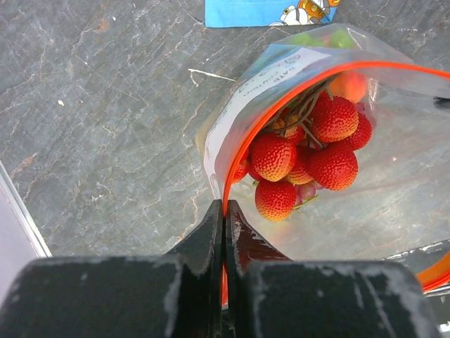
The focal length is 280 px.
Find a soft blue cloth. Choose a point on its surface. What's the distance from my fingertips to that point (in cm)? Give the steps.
Where the fingertips would meet: at (224, 204), depth ~ 14.9 cm
Soft blue cloth: at (222, 13), depth ~ 33.7 cm
Ahead = object depth - fingertip depth = 33.7 - 14.9 = 18.8 cm
Right of the fingertips ~ -0.6 cm
Down from the fingertips ~ -21.0 cm
Straight-line distance = sqrt(ahead**2 + right**2 + down**2) = sqrt(18.8**2 + (-0.6)**2 + (-21.0)**2) = 28.2 cm
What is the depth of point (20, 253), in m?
0.472
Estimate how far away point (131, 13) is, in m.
0.357
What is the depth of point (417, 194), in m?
0.343
